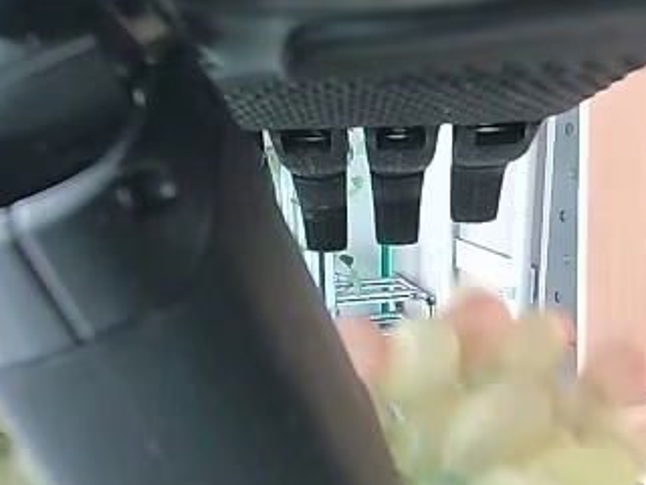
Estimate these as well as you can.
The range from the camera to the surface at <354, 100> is eight centimetres.
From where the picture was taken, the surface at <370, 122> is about nine centimetres away.
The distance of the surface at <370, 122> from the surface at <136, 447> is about six centimetres.
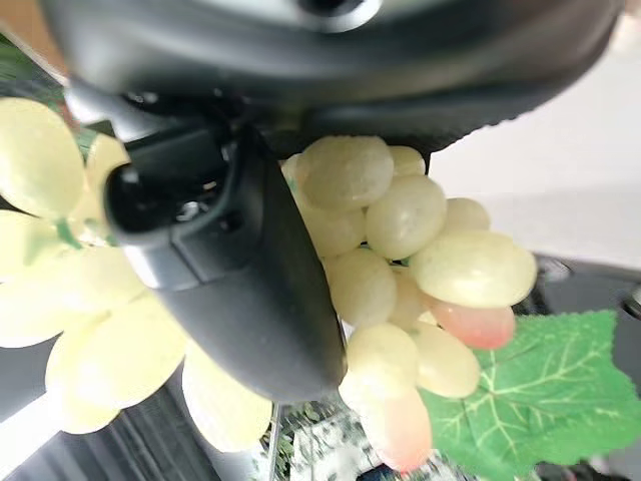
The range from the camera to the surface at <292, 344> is eight centimetres.
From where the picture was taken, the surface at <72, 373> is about nine centimetres away.
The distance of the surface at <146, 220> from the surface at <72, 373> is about seven centimetres.
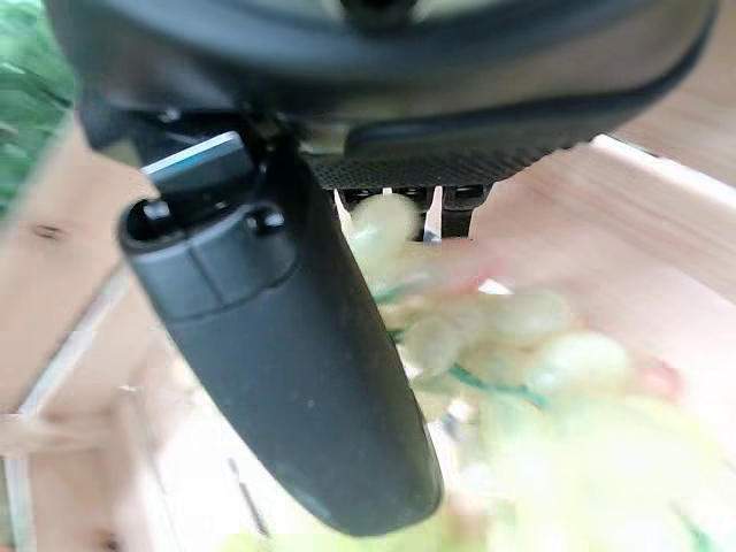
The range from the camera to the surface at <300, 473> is seven centimetres.
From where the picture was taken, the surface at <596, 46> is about five centimetres away.
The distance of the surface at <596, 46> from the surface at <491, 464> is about thirteen centimetres.
